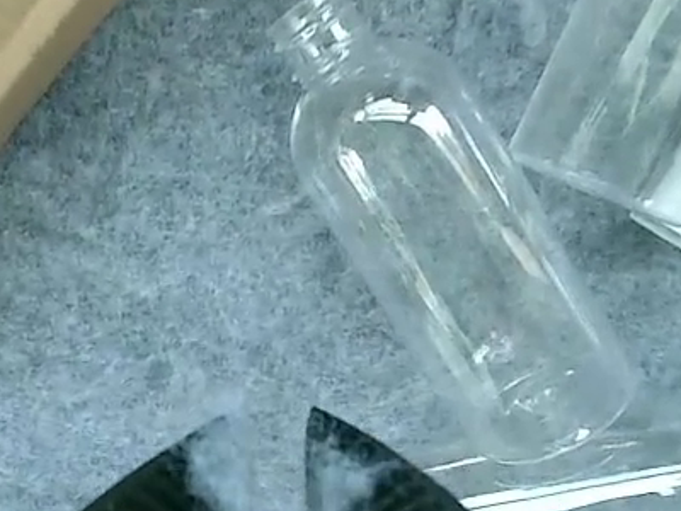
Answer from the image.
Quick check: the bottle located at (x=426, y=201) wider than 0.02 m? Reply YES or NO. YES
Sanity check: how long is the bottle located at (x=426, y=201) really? around 0.137 m
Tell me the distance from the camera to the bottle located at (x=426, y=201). around 0.191 m
